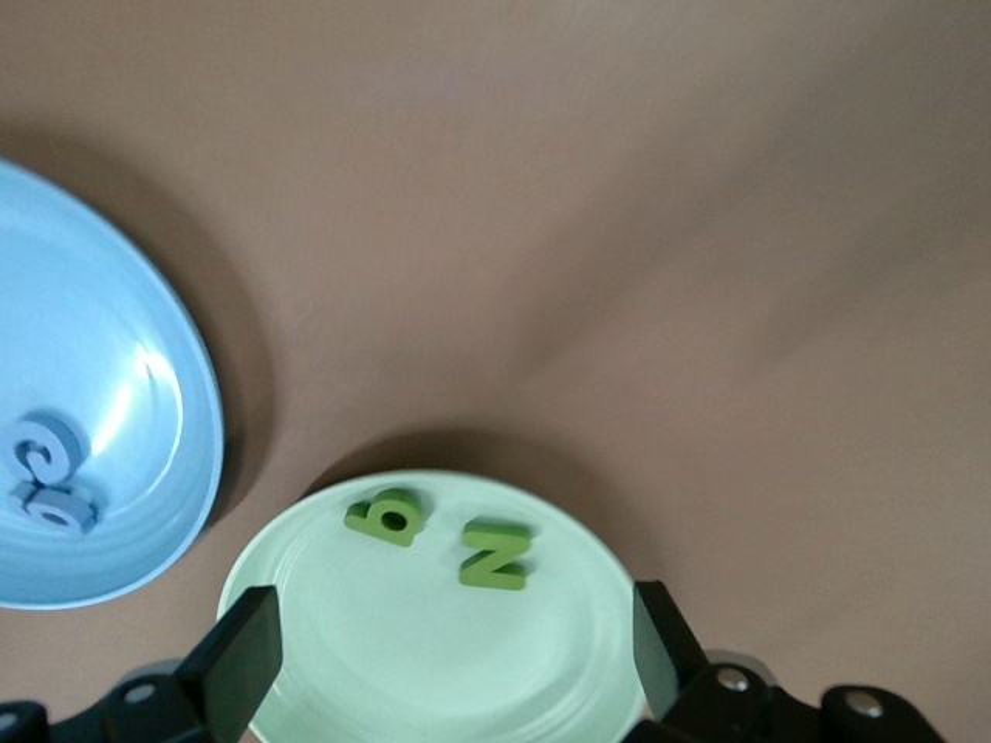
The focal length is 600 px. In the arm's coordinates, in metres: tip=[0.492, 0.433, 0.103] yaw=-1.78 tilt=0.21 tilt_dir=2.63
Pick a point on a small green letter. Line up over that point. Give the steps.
Small green letter: pixel (390, 519)
Spot straight below the gripper: (486, 434)
Offset right in the picture: about -0.044 m
Offset up in the picture: about -0.039 m
Picture right, in the arm's axes = (cos(yaw), sin(yaw)) = (cos(-1.78), sin(-1.78)) = (-0.208, -0.978)
Picture up, in the arm's axes = (-sin(yaw), cos(yaw)) = (0.978, -0.208)
Move = offset right * picture right + offset up * picture up = -0.044 * (-0.208, -0.978) + (-0.039) * (0.978, -0.208) = (-0.029, 0.051) m
Goal = tip + move = (0.492, 0.433) + (-0.029, 0.051) = (0.463, 0.484) m
Distance to move = sqrt((-0.029)^2 + 0.051^2) = 0.059 m
Lined up already (within 0.02 m)? 0.059 >= 0.02, so no
